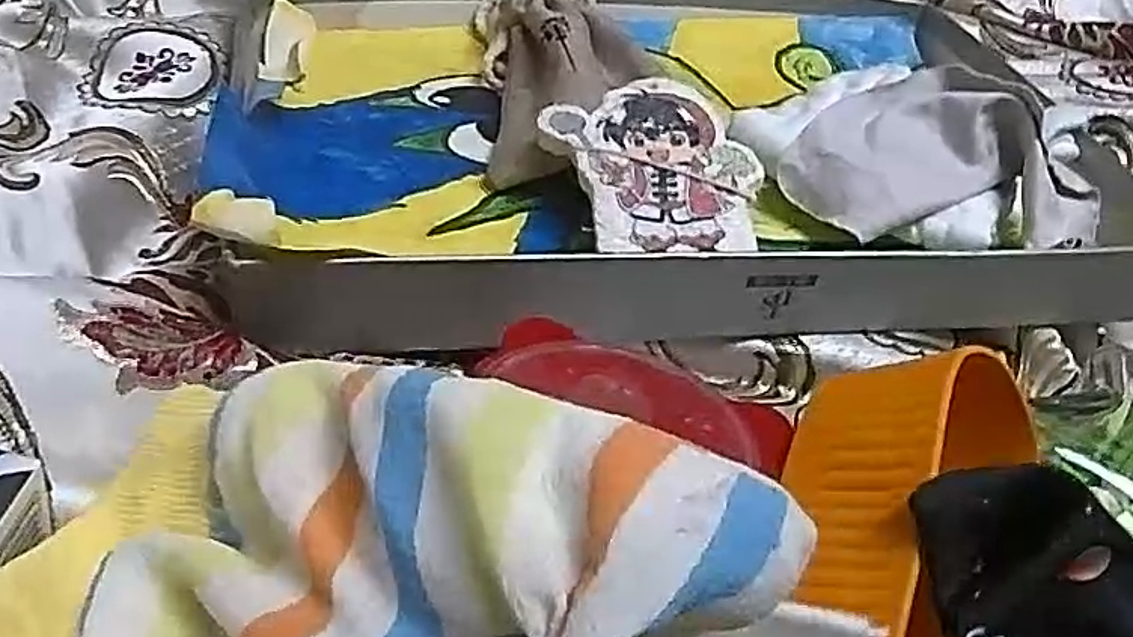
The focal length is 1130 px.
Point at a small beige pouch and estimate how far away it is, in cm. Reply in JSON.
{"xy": [546, 57], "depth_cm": 46.1}
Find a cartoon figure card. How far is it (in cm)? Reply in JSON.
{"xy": [665, 172], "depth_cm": 39.1}
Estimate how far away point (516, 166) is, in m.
0.425
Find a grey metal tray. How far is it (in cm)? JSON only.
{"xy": [705, 298], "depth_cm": 35.3}
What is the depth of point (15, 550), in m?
0.227
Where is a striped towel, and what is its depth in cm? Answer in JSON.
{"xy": [436, 535], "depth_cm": 16.1}
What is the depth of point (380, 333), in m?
0.338
